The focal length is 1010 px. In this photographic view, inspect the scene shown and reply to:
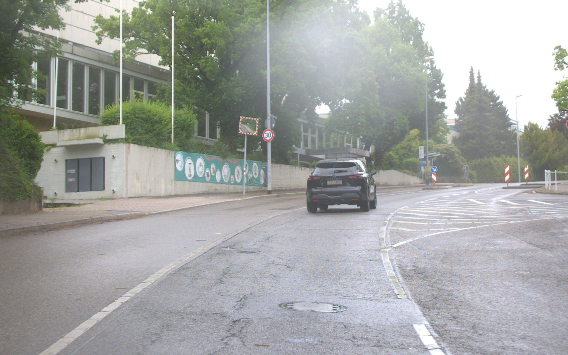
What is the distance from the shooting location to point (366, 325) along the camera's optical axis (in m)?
9.95

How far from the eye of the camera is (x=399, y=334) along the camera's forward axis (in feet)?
31.3

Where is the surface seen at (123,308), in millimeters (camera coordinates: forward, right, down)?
(10720, -1673, 1412)

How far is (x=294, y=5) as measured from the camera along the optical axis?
56.1 meters

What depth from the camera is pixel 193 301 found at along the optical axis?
37.6 ft

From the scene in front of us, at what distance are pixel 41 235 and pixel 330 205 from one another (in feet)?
33.7

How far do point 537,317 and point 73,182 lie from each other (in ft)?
125

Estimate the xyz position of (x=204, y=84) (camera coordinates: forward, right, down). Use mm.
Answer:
(56426, -4302, -4958)

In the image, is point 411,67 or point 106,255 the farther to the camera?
point 411,67

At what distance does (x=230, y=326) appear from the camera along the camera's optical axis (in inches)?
388

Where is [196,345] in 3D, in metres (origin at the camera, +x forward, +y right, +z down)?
(8.63, -0.73, 1.45)

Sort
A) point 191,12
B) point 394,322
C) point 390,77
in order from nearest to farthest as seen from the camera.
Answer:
point 394,322
point 191,12
point 390,77

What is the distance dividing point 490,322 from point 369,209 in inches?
728

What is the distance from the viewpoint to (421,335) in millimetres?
9491

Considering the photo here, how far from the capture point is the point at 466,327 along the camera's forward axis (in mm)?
10063

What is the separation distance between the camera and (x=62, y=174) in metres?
47.0

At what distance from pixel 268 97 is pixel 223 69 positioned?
376 cm

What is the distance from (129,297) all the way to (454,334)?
13.0 ft

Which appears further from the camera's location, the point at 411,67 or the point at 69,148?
the point at 411,67

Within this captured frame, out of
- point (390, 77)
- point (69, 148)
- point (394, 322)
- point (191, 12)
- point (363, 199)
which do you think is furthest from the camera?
point (390, 77)

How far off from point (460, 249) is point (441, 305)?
6.34 meters

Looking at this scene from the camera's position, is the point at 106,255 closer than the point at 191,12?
Yes

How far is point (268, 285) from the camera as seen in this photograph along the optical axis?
12805 mm
